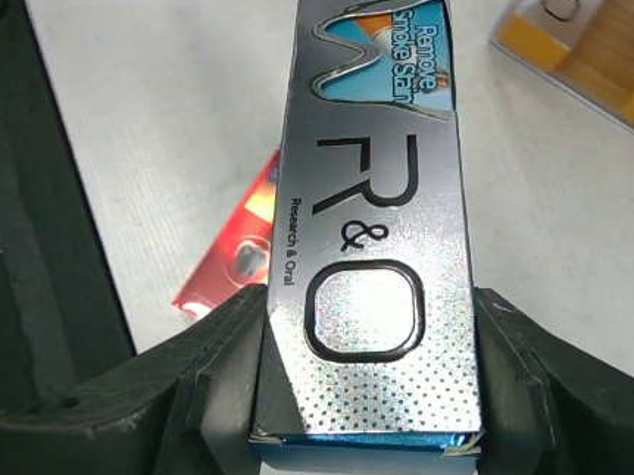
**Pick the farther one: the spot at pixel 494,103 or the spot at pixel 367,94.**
the spot at pixel 494,103

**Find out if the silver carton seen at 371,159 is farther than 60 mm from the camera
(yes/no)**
yes

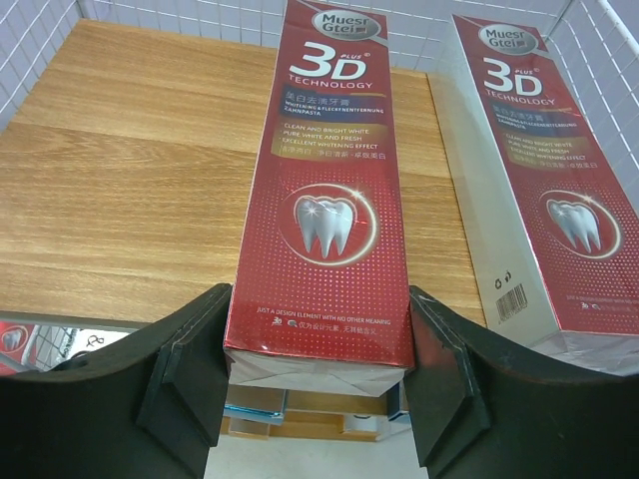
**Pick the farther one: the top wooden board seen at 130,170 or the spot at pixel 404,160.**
the spot at pixel 404,160

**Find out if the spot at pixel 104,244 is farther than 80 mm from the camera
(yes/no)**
yes

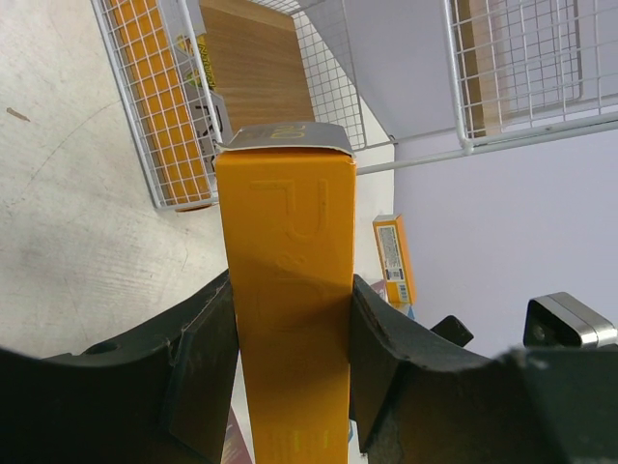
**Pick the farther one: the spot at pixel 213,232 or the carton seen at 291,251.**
the spot at pixel 213,232

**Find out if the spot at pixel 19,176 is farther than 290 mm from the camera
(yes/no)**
no

